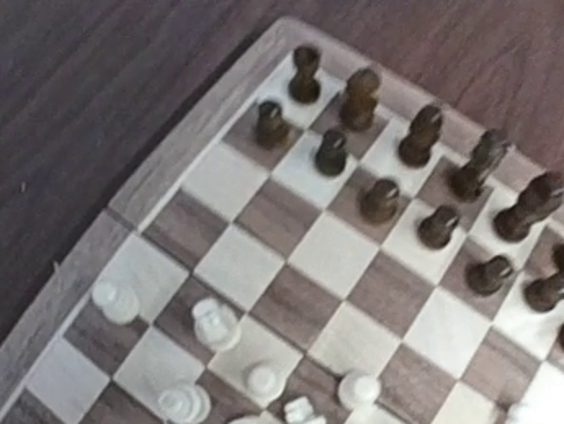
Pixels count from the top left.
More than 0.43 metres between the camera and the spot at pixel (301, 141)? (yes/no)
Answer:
No.
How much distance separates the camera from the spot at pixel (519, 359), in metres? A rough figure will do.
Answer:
0.22
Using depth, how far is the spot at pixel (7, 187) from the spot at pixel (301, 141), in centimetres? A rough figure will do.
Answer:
17
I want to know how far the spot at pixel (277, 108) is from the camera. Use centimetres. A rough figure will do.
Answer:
24
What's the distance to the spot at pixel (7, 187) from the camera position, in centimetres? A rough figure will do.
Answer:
29
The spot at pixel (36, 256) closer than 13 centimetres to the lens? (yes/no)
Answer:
No.
